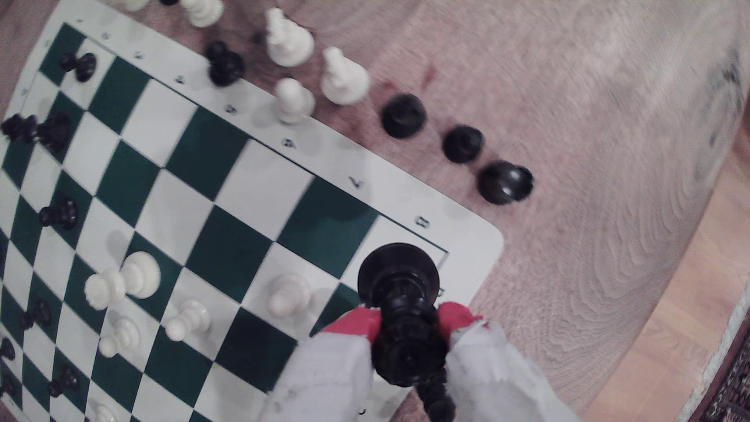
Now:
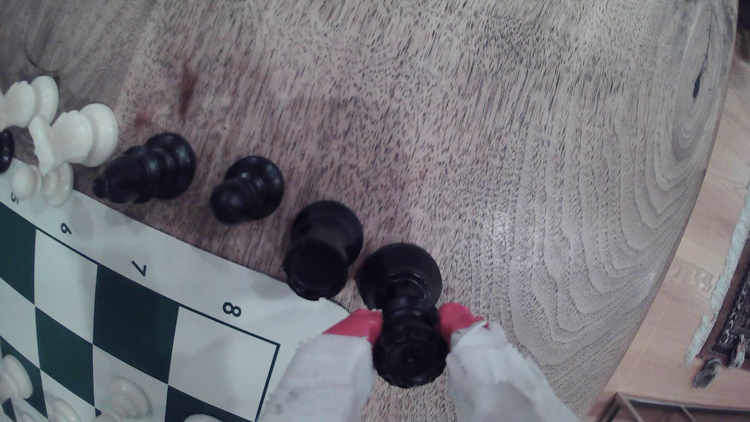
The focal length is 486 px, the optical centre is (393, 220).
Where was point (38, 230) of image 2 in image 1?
[253, 140]
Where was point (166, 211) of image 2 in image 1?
[392, 147]
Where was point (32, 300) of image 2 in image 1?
[212, 198]
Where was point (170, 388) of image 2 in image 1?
[340, 285]
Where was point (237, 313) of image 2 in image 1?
[425, 225]
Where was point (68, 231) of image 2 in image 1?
[292, 146]
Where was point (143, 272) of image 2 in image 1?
[357, 186]
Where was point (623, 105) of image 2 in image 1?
[669, 142]
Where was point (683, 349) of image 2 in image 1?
[668, 418]
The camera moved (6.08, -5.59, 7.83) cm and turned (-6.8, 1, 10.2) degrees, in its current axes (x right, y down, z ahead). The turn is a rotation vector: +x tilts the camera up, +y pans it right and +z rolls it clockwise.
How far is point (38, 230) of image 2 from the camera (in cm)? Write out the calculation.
In image 1: (253, 140)
Lens distortion: too large to triangulate
Depth by eye ≈ 13.8 cm
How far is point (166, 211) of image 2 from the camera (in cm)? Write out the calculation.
In image 1: (392, 147)
Lens distortion: too large to triangulate
Depth by eye ≈ 14.0 cm
